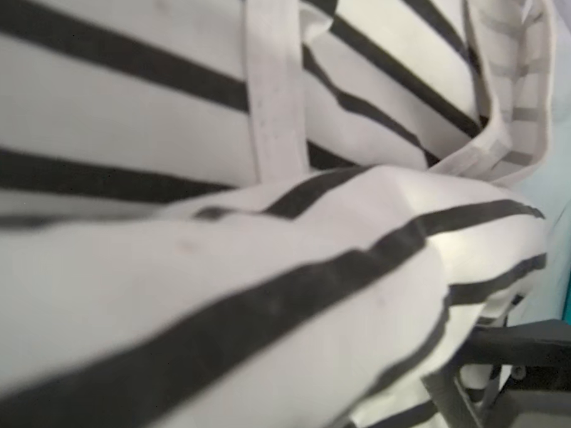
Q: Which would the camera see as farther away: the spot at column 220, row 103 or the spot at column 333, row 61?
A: The spot at column 333, row 61
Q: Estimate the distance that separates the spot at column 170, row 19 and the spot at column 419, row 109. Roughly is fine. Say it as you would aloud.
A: Nine centimetres
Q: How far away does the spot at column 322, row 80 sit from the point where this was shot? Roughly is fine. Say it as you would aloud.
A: Ten centimetres
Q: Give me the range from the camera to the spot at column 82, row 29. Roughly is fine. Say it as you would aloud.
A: Six centimetres
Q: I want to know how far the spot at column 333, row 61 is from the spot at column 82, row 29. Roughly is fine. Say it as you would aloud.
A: Six centimetres
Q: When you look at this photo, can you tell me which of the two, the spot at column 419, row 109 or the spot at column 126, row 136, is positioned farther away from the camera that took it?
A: The spot at column 419, row 109
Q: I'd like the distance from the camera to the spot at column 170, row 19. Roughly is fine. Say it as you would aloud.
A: Seven centimetres
